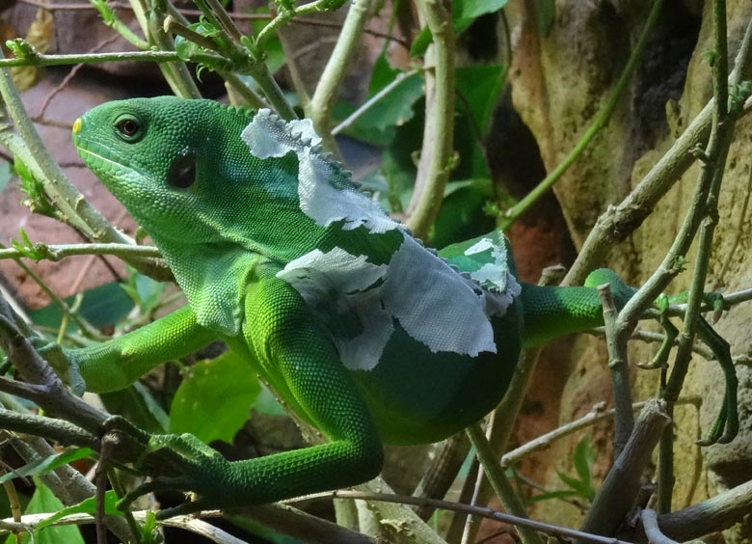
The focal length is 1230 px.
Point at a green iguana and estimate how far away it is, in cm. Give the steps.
Position in the image: (308, 294)
Edge pixels: (76, 144), (496, 402)
Apparent size = √((496 − 76)² + (402 − 144)²) = 493 px
Physical size ≈ 17.0 cm
Depth = focal length × physical size / apparent size = 1230 × 17.0 / 493 = 42.4 cm
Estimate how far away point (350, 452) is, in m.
0.383
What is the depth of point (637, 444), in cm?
40.0
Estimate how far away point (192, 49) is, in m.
0.416
